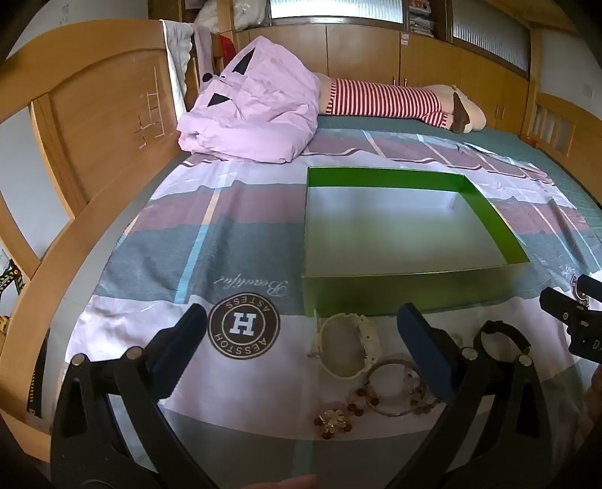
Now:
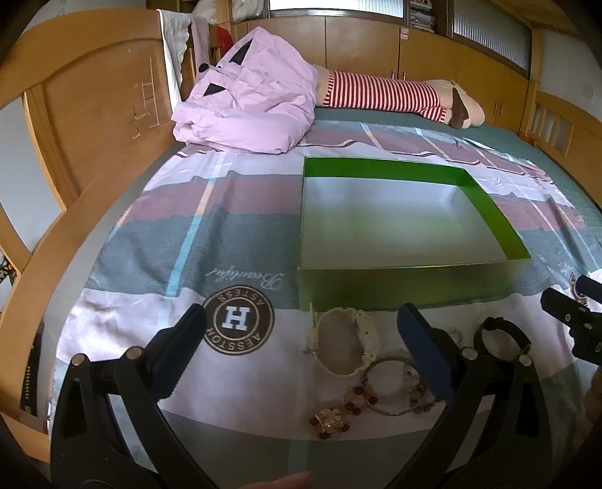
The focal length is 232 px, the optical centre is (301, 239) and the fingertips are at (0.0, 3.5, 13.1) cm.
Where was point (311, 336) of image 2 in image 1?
[316, 340]
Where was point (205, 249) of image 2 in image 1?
[212, 258]
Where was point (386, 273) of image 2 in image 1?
[387, 280]
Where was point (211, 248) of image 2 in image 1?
[218, 257]
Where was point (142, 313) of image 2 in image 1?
[152, 319]
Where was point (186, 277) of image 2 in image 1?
[195, 285]
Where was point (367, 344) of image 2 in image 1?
[369, 348]
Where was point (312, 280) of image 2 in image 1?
[316, 287]
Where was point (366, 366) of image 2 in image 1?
[368, 369]
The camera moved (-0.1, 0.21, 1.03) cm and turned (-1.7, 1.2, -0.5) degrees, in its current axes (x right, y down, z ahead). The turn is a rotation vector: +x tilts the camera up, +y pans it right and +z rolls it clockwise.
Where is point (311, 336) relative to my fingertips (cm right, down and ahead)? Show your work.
In image 1: (316, 340)
Lens distortion: small
Without the rotation = (316, 340) rotated by (1.7, -1.2, 0.5) degrees = (310, 332)
Parallax in y = 332 − 336 = -4 px, too small to triangulate
Depth by eye ≈ 19.9 cm
Right of the camera ≈ 1.0 cm
Down from the camera ≈ 8.8 cm
From the fingertips = (right, down, depth) − fingertips = (1.0, 8.8, 19.9) − (0.0, 3.5, 13.1) = (1.0, 5.3, 6.8) cm
Between the fingers? no
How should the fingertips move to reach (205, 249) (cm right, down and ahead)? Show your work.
In image 1: (212, 258)
Lens distortion: small
Without the rotation = (212, 258) rotated by (1.7, -1.2, 0.5) degrees = (206, 250)
Parallax in x = 206 − 205 = 1 px, too small to triangulate
Depth by eye ≈ 27.5 cm
Right of the camera ≈ -12.0 cm
Down from the camera ≈ 1.3 cm
From the fingertips = (right, down, depth) − fingertips = (-12.0, 1.3, 27.5) − (0.0, 3.5, 13.1) = (-12.0, -2.2, 14.4) cm
Between the fingers? no
